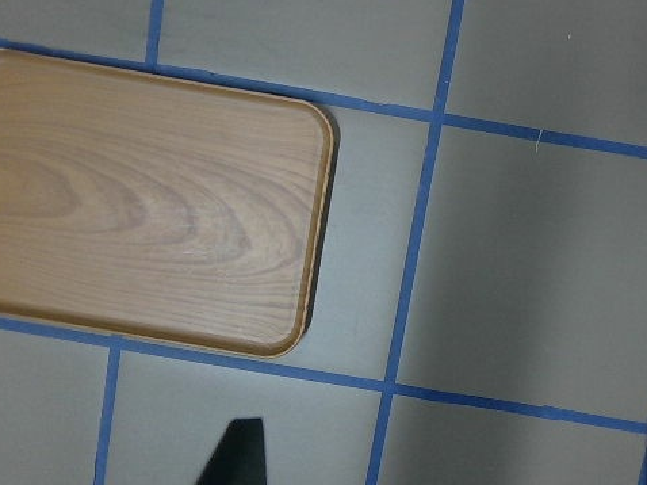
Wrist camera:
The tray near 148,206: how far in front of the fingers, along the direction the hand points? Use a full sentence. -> The tray near 148,206 lies ahead of the gripper tips, along the gripper axis, by 37.5 cm.
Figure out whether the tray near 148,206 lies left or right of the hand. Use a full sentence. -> For alignment with the tray near 148,206, the direction of travel is left.
